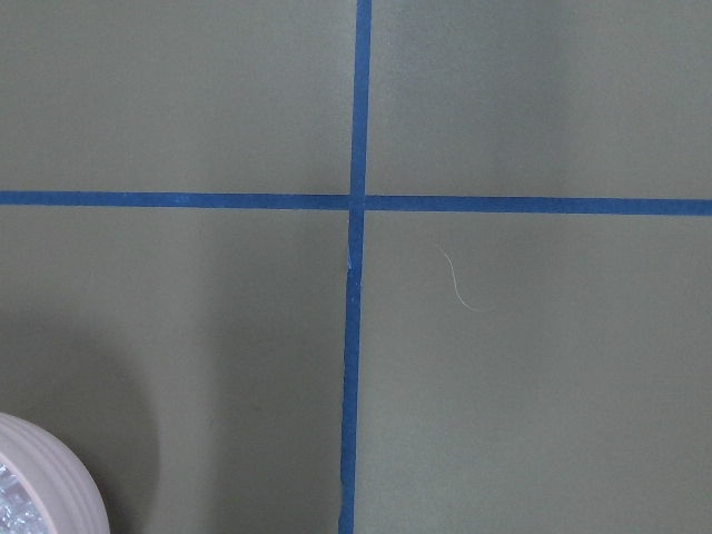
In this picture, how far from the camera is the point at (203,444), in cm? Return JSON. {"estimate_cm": 34.5}
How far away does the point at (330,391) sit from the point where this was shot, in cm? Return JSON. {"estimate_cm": 33.7}
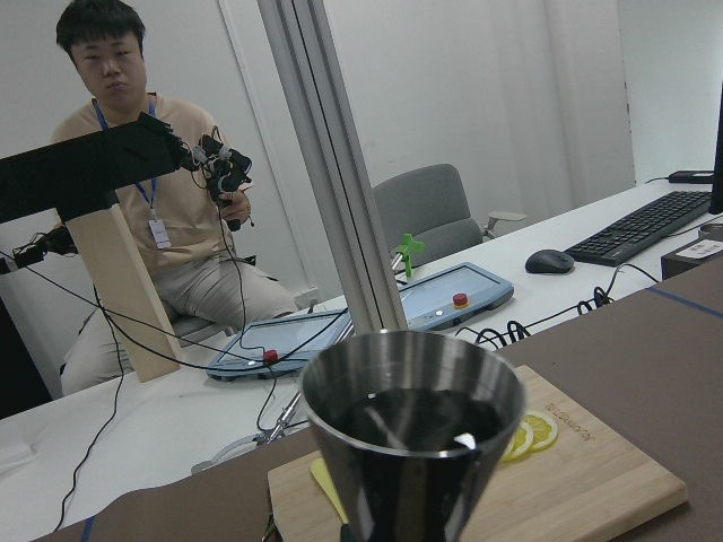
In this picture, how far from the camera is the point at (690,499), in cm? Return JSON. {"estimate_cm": 42.4}
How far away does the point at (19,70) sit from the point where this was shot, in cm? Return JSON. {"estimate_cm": 215.1}
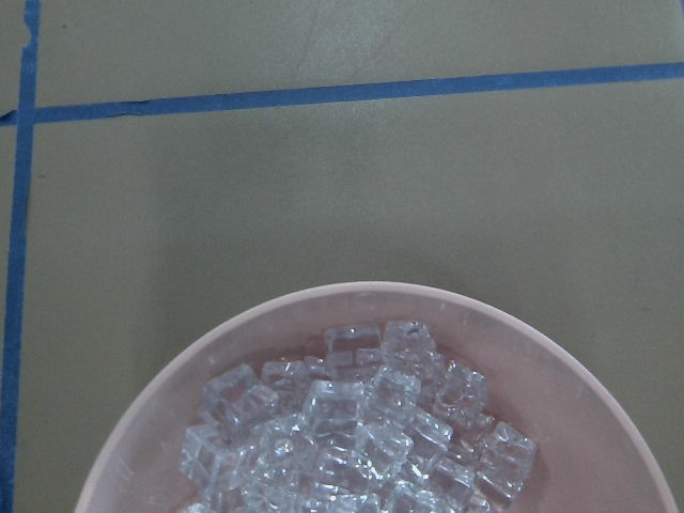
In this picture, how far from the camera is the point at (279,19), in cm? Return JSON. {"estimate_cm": 30.2}
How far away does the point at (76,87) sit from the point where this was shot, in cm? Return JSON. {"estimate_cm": 29.5}
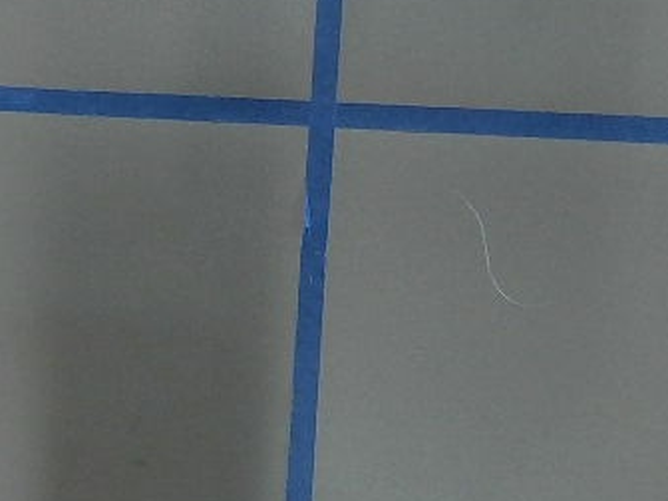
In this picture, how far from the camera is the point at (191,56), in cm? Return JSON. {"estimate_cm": 35.5}
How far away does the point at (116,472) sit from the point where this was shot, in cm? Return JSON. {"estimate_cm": 35.9}
